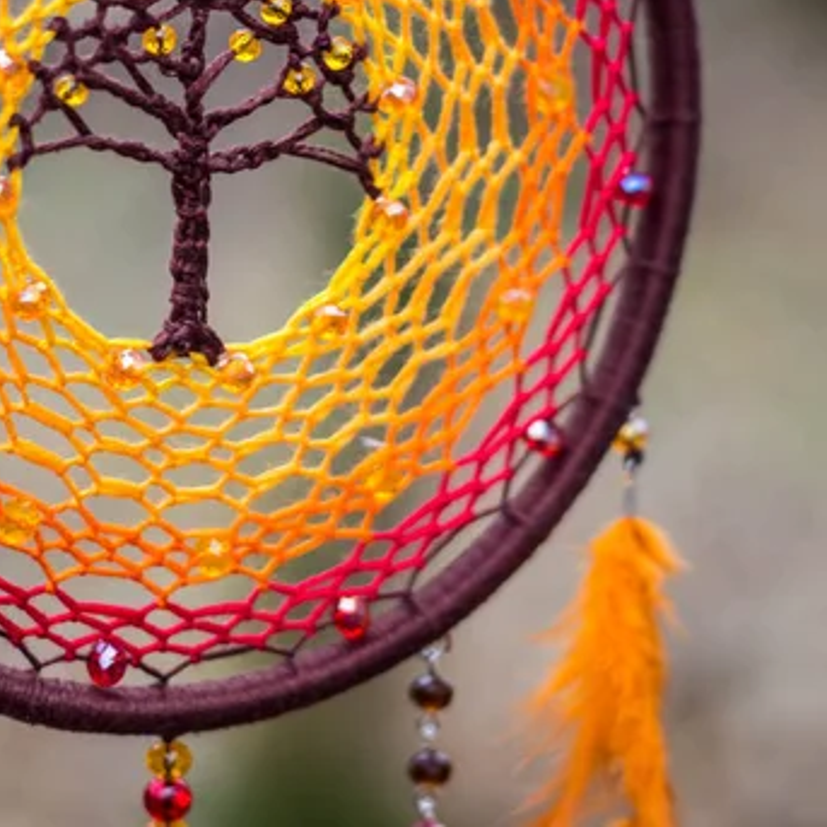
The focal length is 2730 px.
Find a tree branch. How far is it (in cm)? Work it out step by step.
Pixel: (95, 148)
Endpoints: (10, 155), (172, 155)
Apparent size = 172 - 10 = 162 px
Actual size: about 2.1 cm
Distance = focal length * actual size / apparent size = 2730 * 2.1 / 162 = 35.4 cm
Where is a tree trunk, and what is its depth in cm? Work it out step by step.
Pixel: (189, 259)
Endpoints: (186, 353), (196, 121)
Apparent size = sqrt((196 - 186)^2 + (353 - 121)^2) = 232 px
Actual size: about 3.1 cm
Distance = focal length * actual size / apparent size = 2730 * 3.1 / 232 = 36.5 cm
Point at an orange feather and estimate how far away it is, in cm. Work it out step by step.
Pixel: (611, 685)
Endpoints: (599, 808), (630, 517)
Apparent size = sqrt((630 - 599)^2 + (808 - 517)^2) = 293 px
Actual size: about 4.3 cm
Distance = focal length * actual size / apparent size = 2730 * 4.3 / 293 = 40.1 cm
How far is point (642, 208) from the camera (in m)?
0.369
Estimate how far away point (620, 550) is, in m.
0.399
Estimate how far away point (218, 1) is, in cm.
36.2
